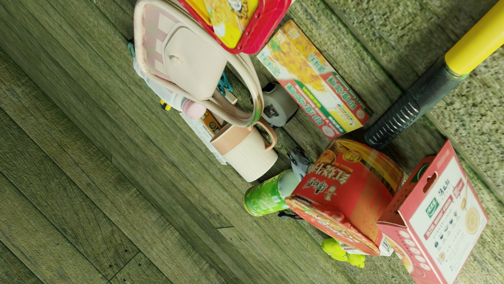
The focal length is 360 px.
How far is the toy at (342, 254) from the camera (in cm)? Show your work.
Edge pixels: (321, 242), (364, 265)
Physical size across the line of sight ≈ 10.3 cm
Apparent size = √((364 - 321)² + (265 - 242)²) = 49 px
Distance from the camera = focal length × physical size / apparent size = 360 × 10.3 / 49 = 75.7 cm
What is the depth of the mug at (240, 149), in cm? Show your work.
Edge pixels: (226, 123), (270, 168)
Physical size across the line of sight ≈ 11.7 cm
Apparent size = √((270 - 226)² + (168 - 123)²) = 63 px
Distance from the camera = focal length × physical size / apparent size = 360 × 11.7 / 63 = 66.9 cm
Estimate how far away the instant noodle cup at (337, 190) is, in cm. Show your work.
Edge pixels: (292, 192), (392, 252)
Physical size across the line of sight ≈ 15.7 cm
Apparent size = √((392 - 292)² + (252 - 192)²) = 117 px
Distance from the camera = focal length × physical size / apparent size = 360 × 15.7 / 117 = 48.3 cm
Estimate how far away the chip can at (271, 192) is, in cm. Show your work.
Edge pixels: (245, 209), (299, 181)
Physical size across the line of sight ≈ 12.5 cm
Apparent size = √((299 - 245)² + (209 - 181)²) = 61 px
Distance from the camera = focal length × physical size / apparent size = 360 × 12.5 / 61 = 73.8 cm
